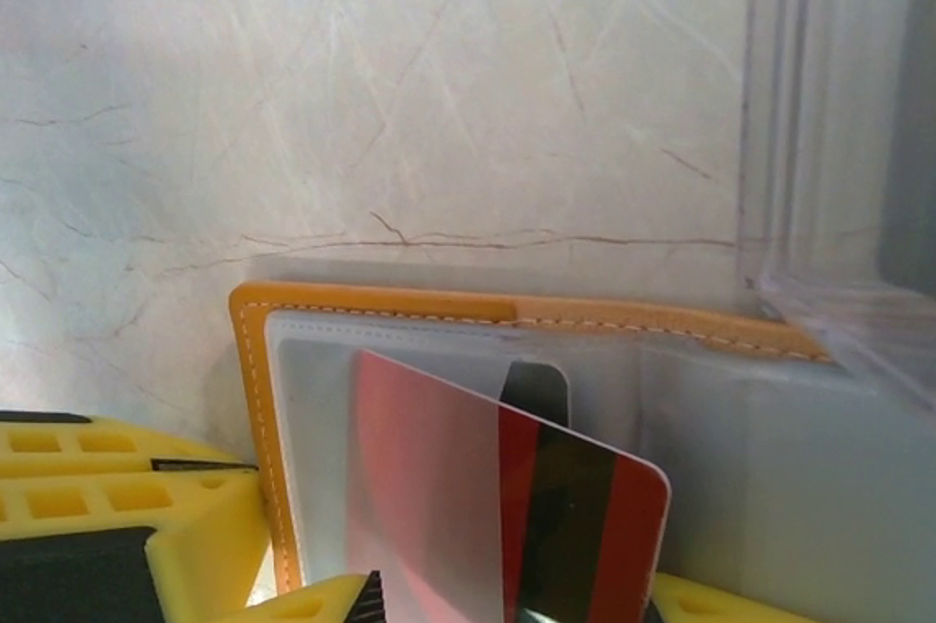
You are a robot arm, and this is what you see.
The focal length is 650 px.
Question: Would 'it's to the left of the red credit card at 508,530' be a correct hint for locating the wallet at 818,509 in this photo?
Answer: No

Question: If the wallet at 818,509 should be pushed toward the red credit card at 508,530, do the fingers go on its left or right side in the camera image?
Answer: Right

